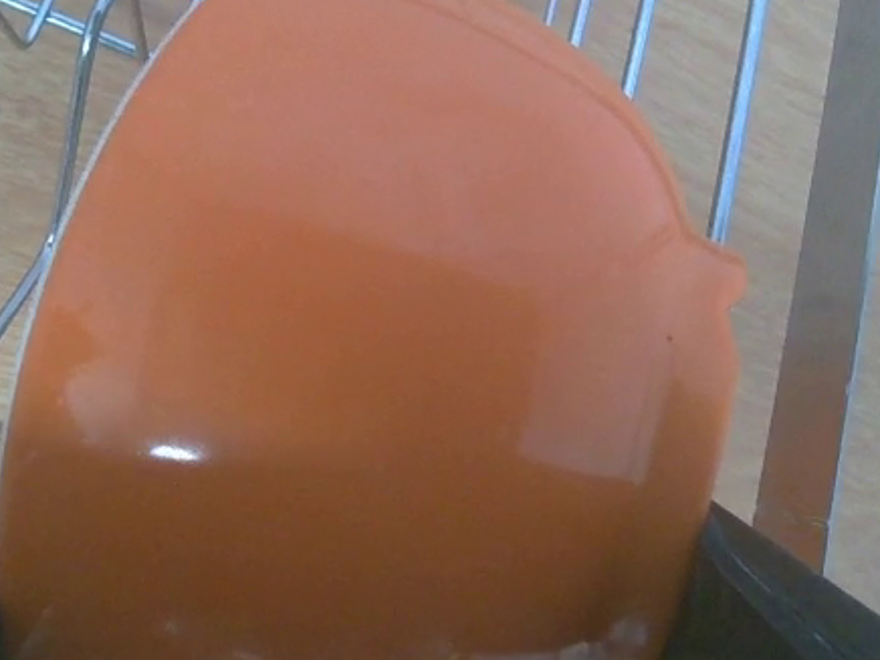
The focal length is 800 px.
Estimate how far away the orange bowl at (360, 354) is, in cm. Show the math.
Actual size ≈ 6.3 cm
Edge pixels: (38, 312), (730, 406)
Apparent size = √((730 - 38)² + (406 - 312)²) = 698 px
Distance from the camera = focal length · actual size / apparent size = 800 · 6.3 / 698 = 7.2 cm
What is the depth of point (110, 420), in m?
0.063
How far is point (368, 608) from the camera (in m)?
0.068
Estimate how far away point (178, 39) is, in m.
0.071
